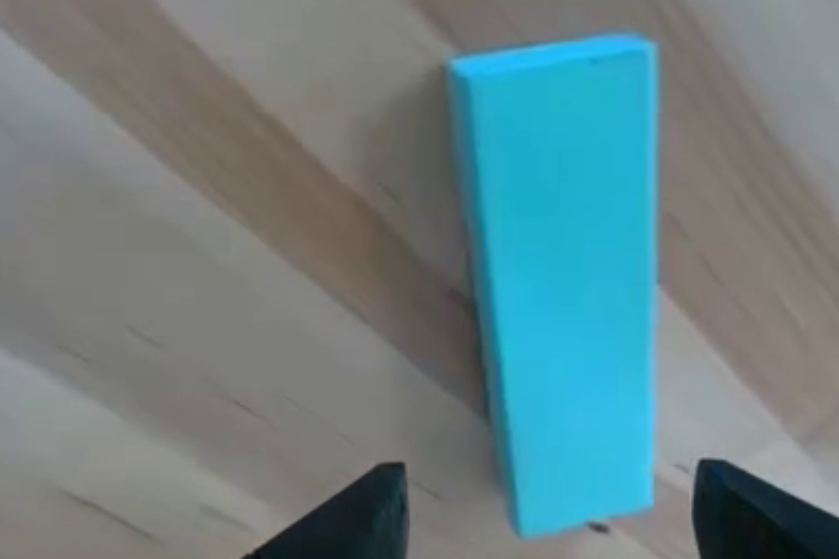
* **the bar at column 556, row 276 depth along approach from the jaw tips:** 0.02m
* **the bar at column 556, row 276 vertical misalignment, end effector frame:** up by 0.03m
